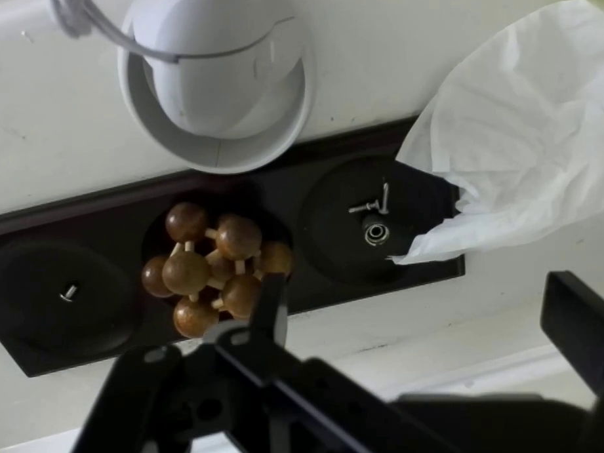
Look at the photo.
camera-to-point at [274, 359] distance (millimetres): 106
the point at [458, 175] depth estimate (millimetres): 258
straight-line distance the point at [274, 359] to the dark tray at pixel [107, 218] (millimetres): 200
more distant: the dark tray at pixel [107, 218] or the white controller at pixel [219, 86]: dark tray
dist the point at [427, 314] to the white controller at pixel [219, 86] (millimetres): 255
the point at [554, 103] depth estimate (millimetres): 253
